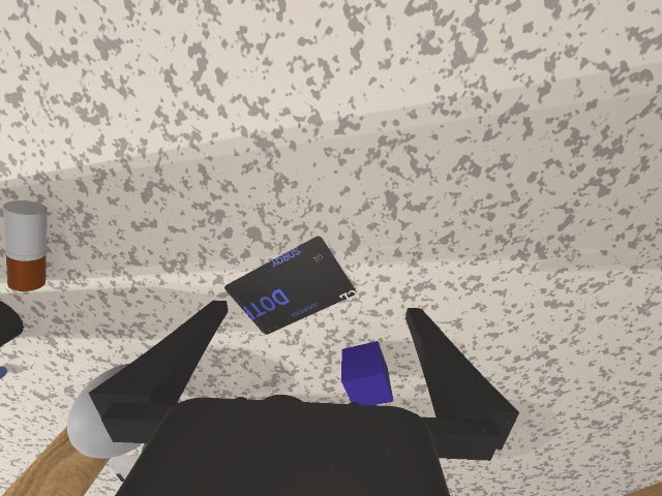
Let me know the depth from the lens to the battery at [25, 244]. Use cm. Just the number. 17.0
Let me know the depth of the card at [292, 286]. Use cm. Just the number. 19.2
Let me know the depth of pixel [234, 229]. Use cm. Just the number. 17.6
